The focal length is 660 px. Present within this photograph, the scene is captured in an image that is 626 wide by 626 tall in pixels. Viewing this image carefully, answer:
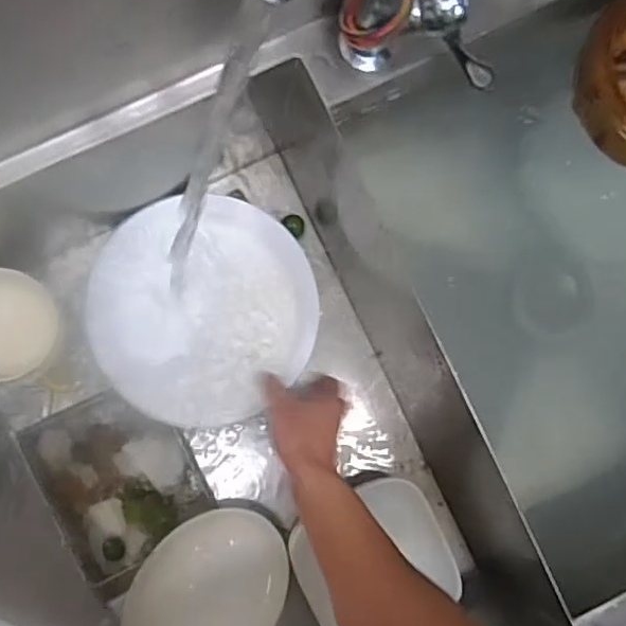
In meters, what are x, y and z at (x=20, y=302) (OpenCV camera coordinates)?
(-0.272, -0.009, 0.602)

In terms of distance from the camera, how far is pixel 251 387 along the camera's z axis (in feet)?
2.215

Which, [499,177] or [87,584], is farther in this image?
[499,177]

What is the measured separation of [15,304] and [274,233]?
0.857 ft

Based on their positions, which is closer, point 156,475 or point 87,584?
point 87,584

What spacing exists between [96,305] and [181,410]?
13.7 cm

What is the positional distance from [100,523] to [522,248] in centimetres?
55.0

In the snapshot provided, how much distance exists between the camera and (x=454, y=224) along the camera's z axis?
717 mm

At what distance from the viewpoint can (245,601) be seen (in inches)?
25.45

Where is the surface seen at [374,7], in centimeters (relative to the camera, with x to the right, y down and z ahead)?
(4.1, -20.6, 47.8)

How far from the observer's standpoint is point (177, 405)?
66.5 centimetres

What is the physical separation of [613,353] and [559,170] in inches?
8.02

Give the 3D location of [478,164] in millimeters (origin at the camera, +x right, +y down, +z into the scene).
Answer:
(169, -150, 711)

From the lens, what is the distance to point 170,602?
63.5cm

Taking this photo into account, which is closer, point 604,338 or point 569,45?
point 569,45

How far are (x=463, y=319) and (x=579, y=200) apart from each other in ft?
0.546

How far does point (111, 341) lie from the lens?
2.189 ft

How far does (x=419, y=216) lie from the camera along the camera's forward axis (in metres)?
0.694

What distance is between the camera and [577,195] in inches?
28.01

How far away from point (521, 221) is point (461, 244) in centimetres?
6.7

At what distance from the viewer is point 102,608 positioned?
62.1cm
